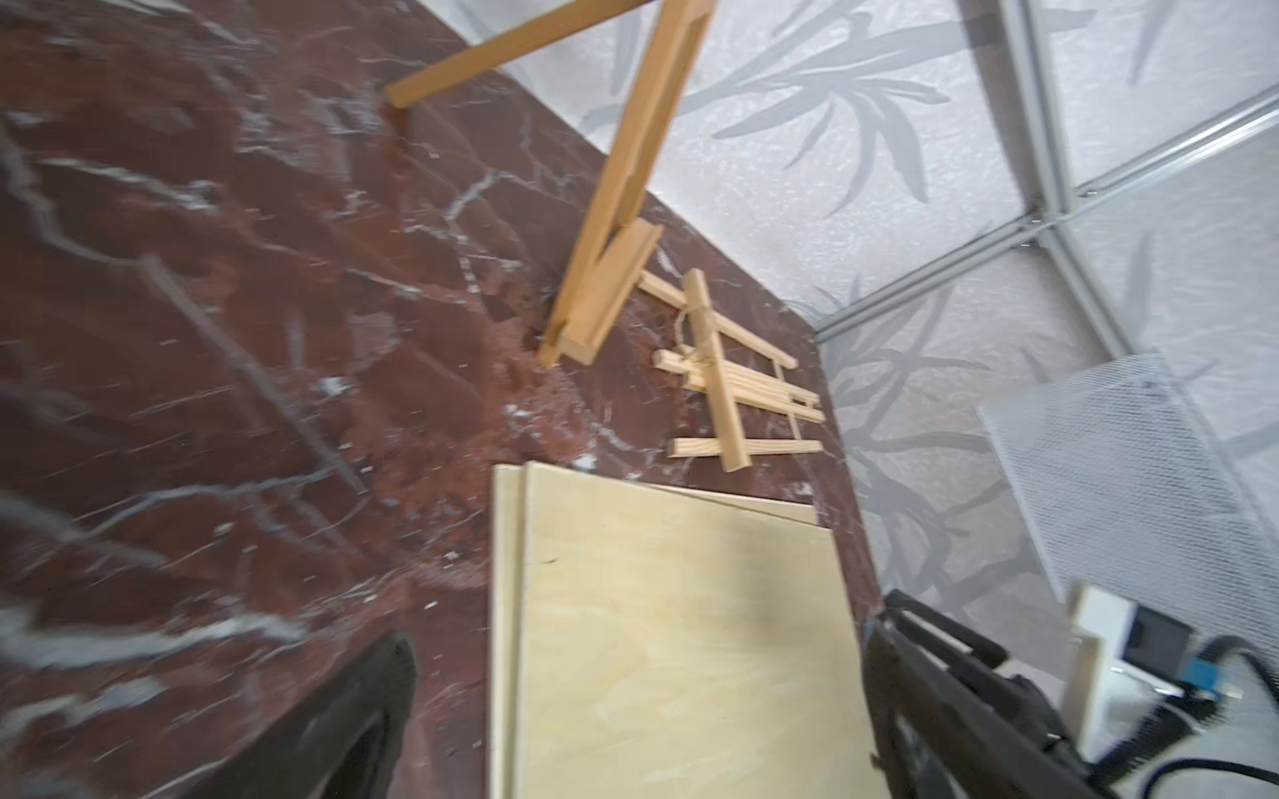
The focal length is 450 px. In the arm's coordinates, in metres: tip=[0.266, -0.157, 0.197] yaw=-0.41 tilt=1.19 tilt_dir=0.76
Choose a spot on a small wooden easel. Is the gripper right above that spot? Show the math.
Small wooden easel: pixel (659, 78)
Going straight down, the gripper lands at: (357, 675)
Error right in the image ≈ 0.019 m
Error up in the image ≈ 0.260 m
Image right, in the arm's axes = (cos(yaw), sin(yaw)) = (cos(-0.41), sin(-0.41)) = (0.917, -0.399)
Image up, in the arm's axes = (-sin(yaw), cos(yaw)) = (0.399, 0.917)
Move = error right · image right + error up · image up = 0.019 · (0.917, -0.399) + 0.260 · (0.399, 0.917) = (0.121, 0.231) m
Target = tip + move = (0.266, -0.157) + (0.121, 0.231) = (0.387, 0.074) m
Distance to move = √(0.121² + 0.231²) = 0.261 m
Lined up (within 0.02 m)? 0.261 ≥ 0.02, so no
